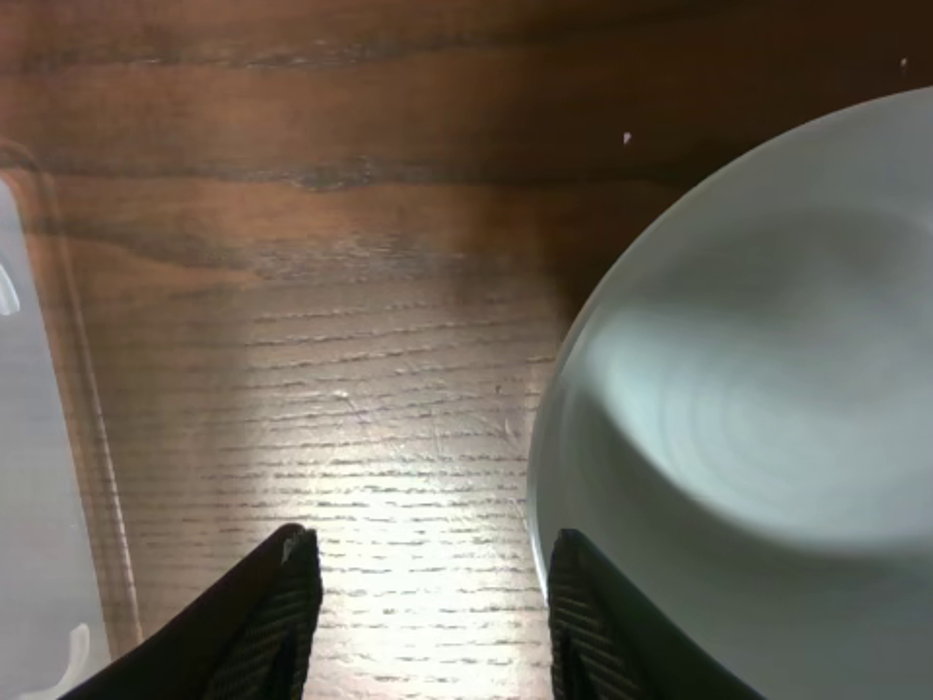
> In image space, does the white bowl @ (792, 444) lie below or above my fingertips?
In the photo, the white bowl @ (792, 444) is above the fingertips.
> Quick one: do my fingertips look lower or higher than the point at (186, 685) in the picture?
The fingertips are higher in the picture.
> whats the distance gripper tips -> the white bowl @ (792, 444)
That's about 95 mm.
